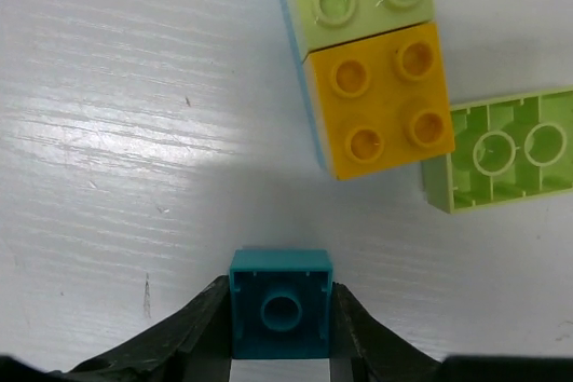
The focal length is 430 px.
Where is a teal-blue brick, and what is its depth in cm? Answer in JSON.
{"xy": [281, 288], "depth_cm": 13.4}
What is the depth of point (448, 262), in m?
0.157
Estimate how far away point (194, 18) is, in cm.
13.0
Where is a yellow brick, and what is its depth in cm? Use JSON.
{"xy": [377, 89], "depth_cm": 10.3}
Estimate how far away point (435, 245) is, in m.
0.155
